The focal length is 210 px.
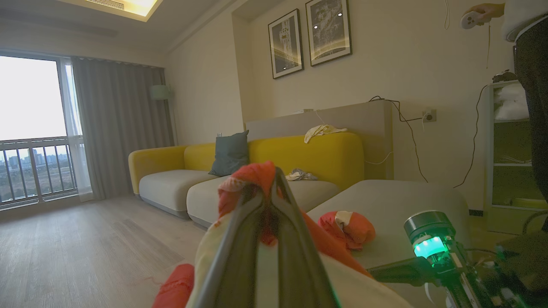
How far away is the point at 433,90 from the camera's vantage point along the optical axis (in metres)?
1.48

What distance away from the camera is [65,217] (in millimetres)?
2249

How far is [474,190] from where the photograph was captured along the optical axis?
4.504 feet

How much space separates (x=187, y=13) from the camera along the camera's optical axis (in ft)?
8.39

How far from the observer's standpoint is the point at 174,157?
2.77 metres

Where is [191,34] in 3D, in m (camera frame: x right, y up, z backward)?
(-1.127, 1.584, -2.892)

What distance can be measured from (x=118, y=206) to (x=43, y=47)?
2.11 m

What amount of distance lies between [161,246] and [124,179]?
2170 millimetres

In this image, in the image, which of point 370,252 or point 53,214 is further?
point 53,214

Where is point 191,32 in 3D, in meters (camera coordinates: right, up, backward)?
(-1.107, 1.593, -2.841)

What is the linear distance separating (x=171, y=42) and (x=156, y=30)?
14.19 inches

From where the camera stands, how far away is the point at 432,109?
1.49 metres

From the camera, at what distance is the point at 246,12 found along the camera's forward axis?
2349mm

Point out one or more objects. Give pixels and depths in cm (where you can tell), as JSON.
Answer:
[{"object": "controller", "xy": [469, 20]}, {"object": "seat", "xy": [398, 205], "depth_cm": 82.5}]

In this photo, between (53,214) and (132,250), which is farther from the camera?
(53,214)

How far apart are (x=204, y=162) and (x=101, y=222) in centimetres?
113.3

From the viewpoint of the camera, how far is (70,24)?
238.4 cm

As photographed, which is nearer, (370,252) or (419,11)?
(370,252)
